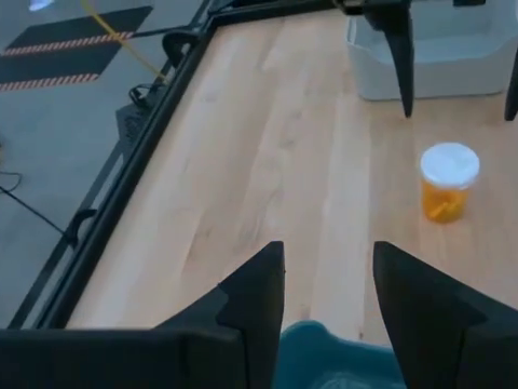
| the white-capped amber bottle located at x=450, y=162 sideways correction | Right 113 mm. |
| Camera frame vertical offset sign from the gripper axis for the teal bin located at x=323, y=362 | Down. |
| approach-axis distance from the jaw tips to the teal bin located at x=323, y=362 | 103 mm. |
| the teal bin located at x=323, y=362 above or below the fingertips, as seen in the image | Below. |
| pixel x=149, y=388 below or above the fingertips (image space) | Below. |
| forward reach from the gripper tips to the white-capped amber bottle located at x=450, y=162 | 181 mm. |
